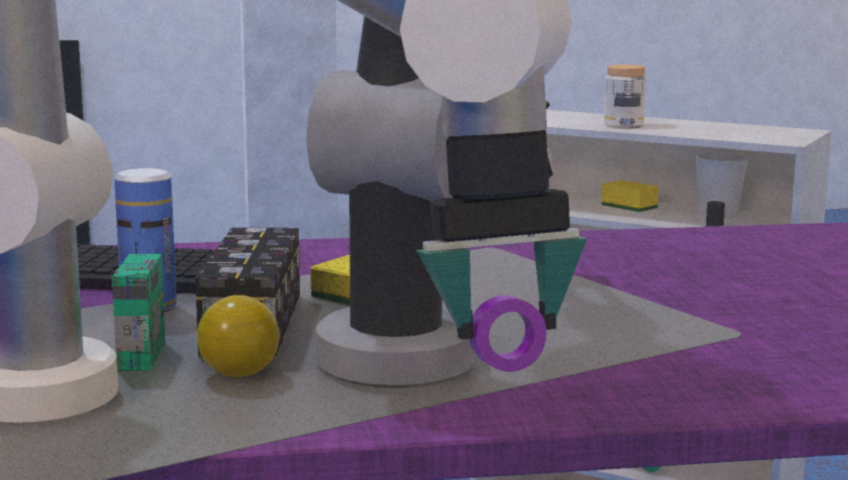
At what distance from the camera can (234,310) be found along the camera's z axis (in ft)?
3.289

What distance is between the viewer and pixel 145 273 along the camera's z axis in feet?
3.385

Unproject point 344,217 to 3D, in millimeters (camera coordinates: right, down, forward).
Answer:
(-298, -84, 4714)

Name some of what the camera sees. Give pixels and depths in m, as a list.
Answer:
- can [147,221]: 1.176 m

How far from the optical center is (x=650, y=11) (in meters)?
4.874

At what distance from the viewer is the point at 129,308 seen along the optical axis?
40.57 inches

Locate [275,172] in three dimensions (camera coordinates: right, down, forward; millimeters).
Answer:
(-398, -181, 3362)

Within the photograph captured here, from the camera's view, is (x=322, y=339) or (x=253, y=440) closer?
(x=253, y=440)

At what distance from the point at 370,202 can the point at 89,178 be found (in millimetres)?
217

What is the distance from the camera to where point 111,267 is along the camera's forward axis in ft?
4.295

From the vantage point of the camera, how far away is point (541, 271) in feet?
2.783

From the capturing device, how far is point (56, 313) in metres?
0.937

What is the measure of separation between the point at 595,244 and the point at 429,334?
0.512 meters

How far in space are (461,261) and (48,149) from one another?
316 mm

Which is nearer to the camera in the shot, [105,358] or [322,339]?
[105,358]

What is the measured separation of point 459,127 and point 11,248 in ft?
1.114

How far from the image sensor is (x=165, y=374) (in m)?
1.035

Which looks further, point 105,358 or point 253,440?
point 105,358
